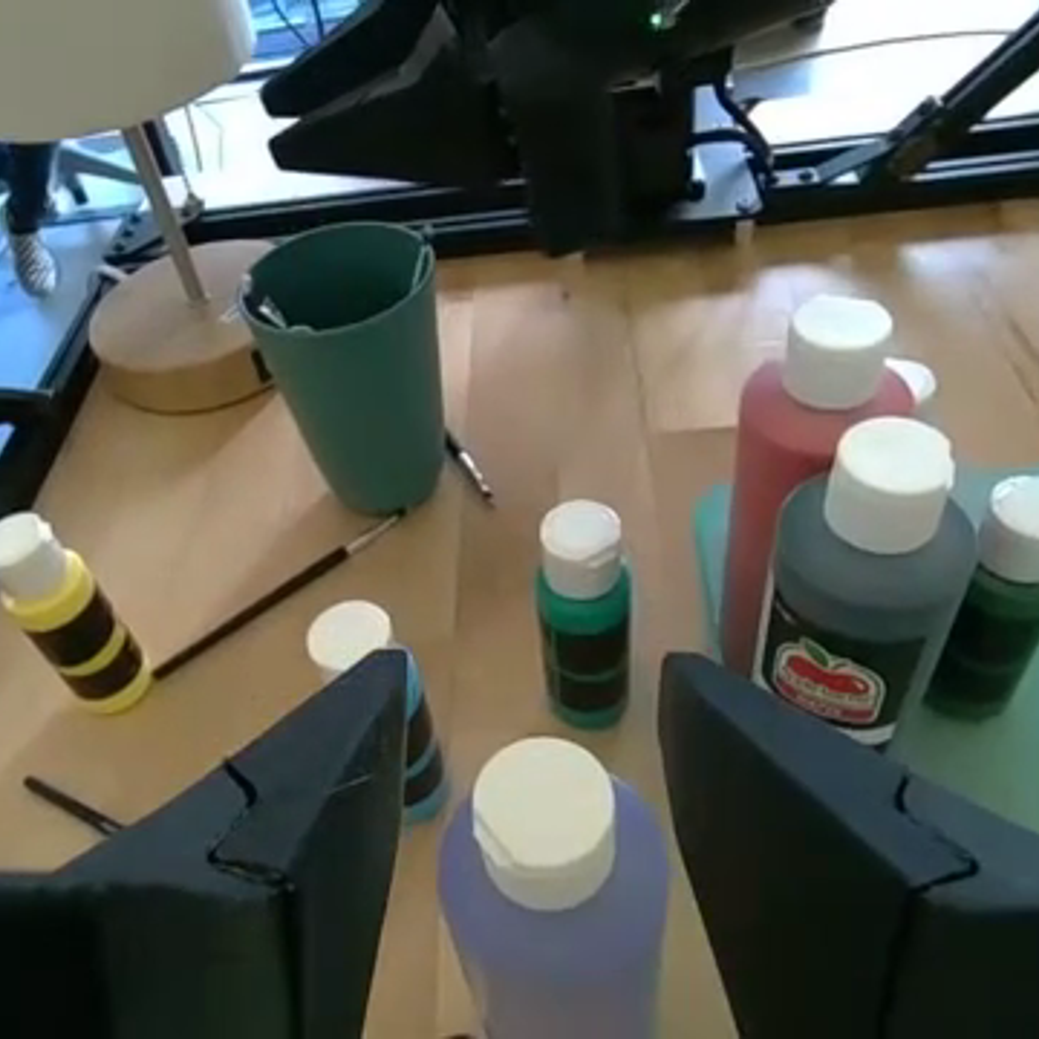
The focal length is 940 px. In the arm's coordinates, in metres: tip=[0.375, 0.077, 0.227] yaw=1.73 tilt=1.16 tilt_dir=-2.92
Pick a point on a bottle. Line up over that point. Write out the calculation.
Bottle: pixel (544, 864)
Where the gripper would land: (575, 1005)
Error right in the image ≈ -0.003 m
Error up in the image ≈ 0.014 m
Image right, in the arm's axes = (cos(yaw), sin(yaw)) = (cos(1.73), sin(1.73)) = (-0.159, 0.987)
Image up, in the arm's axes = (-sin(yaw), cos(yaw)) = (-0.987, -0.159)
Move = error right × image right + error up × image up = -0.003 × (-0.159, 0.987) + 0.014 × (-0.987, -0.159) = (-0.013, -0.005) m
New position = tip + move = (0.375, 0.077) + (-0.013, -0.005) = (0.362, 0.072) m
Length of the move = √((-0.013)² + (-0.005)²) = 0.014 m
Lined up to begin with (within 0.02 m)? 0.014 < 0.02, so yes
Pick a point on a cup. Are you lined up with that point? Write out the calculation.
Cup: pixel (353, 365)
Where the gripper would land: (575, 1005)
Error right in the image ≈ -0.066 m
Error up in the image ≈ 0.260 m
Image right, in the arm's axes = (cos(yaw), sin(yaw)) = (cos(1.73), sin(1.73)) = (-0.159, 0.987)
Image up, in the arm's axes = (-sin(yaw), cos(yaw)) = (-0.987, -0.159)
Move = error right × image right + error up × image up = -0.066 × (-0.159, 0.987) + 0.260 × (-0.987, -0.159) = (-0.246, -0.106) m
New position = tip + move = (0.375, 0.077) + (-0.246, -0.106) = (0.129, -0.029) m
Length of the move = √((-0.246)² + (-0.106)²) = 0.268 m
Lined up (within 0.02 m)? 0.268 ≥ 0.02, so no
